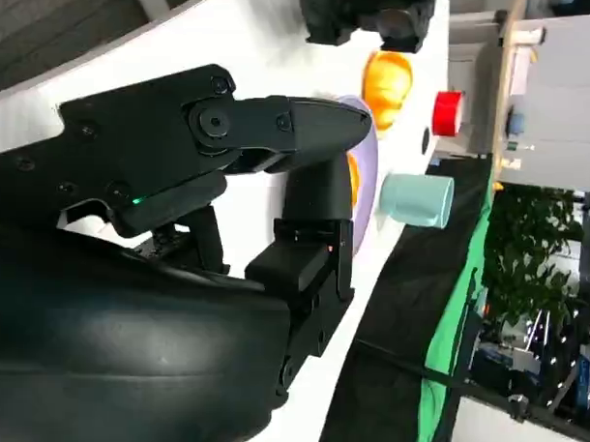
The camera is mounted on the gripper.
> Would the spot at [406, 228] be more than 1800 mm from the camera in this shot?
No.
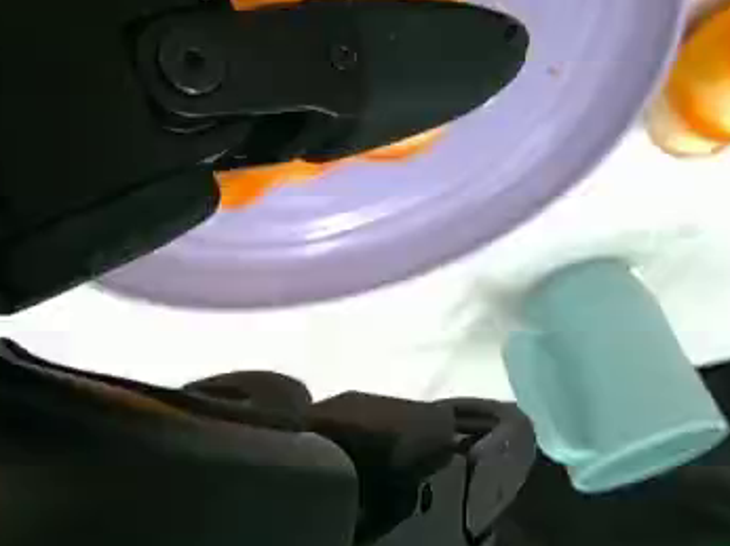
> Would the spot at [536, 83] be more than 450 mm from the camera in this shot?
No.
